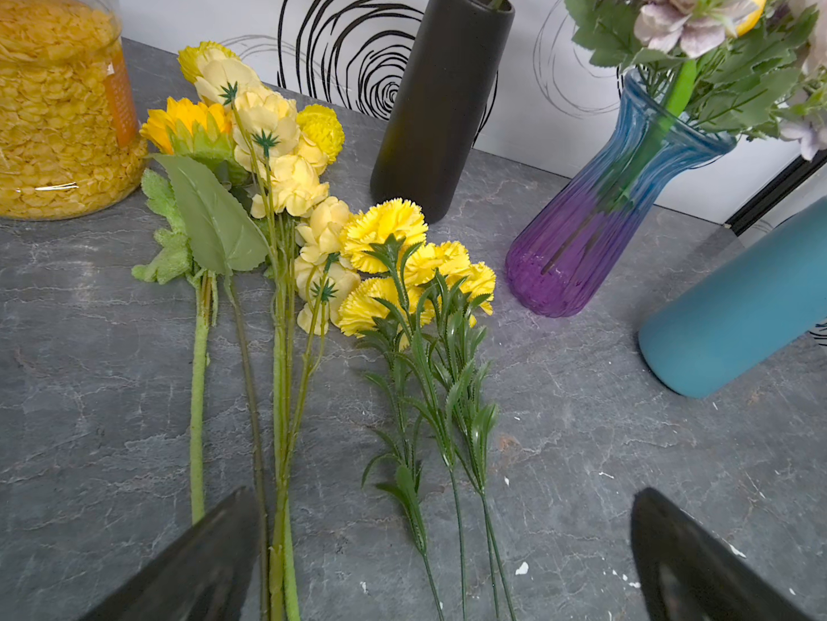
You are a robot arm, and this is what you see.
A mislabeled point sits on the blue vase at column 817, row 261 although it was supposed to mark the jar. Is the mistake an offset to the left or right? Right
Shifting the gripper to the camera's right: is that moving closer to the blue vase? Yes
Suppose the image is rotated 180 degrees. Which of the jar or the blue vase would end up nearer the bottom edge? The jar
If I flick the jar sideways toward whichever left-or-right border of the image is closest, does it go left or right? Left
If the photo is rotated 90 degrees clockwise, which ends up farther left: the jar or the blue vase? The blue vase
